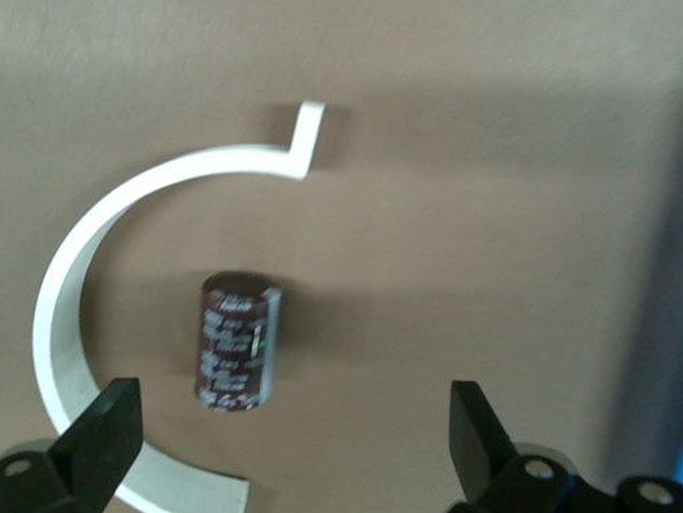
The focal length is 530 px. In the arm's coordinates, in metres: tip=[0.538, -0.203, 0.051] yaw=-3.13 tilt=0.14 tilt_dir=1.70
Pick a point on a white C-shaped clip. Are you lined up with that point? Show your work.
White C-shaped clip: pixel (73, 273)
Where the gripper would land: (301, 327)
Gap right in the image: about -0.083 m
Gap up in the image: about 0.033 m
Image right, in the arm's axes = (cos(yaw), sin(yaw)) = (cos(-3.13), sin(-3.13)) = (-1.000, -0.012)
Image up, in the arm's axes = (-sin(yaw), cos(yaw)) = (0.012, -1.000)
Move = gap right * image right + gap up * image up = -0.083 * (-1.000, -0.012) + 0.033 * (0.012, -1.000) = (0.083, -0.032) m
New position = tip + move = (0.538, -0.203) + (0.083, -0.032) = (0.621, -0.235) m
Distance to move = sqrt(0.083^2 + (-0.032)^2) = 0.089 m
Lined up (within 0.02 m)? 0.089 >= 0.02, so no
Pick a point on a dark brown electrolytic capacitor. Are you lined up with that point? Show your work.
Dark brown electrolytic capacitor: pixel (236, 341)
Where the gripper would land: (301, 327)
Gap right in the image: about -0.022 m
Gap up in the image: about 0.009 m (measured in the arm's xy plane; from this camera angle, the point appears below the landing spot)
Image right, in the arm's axes = (cos(yaw), sin(yaw)) = (cos(-3.13), sin(-3.13)) = (-1.000, -0.012)
Image up, in the arm's axes = (-sin(yaw), cos(yaw)) = (0.012, -1.000)
Move = gap right * image right + gap up * image up = -0.022 * (-1.000, -0.012) + 0.009 * (0.012, -1.000) = (0.022, -0.009) m
New position = tip + move = (0.538, -0.203) + (0.022, -0.009) = (0.560, -0.212) m
Distance to move = sqrt(0.022^2 + (-0.009)^2) = 0.024 m
Lined up (within 0.02 m)? 0.024 >= 0.02, so no
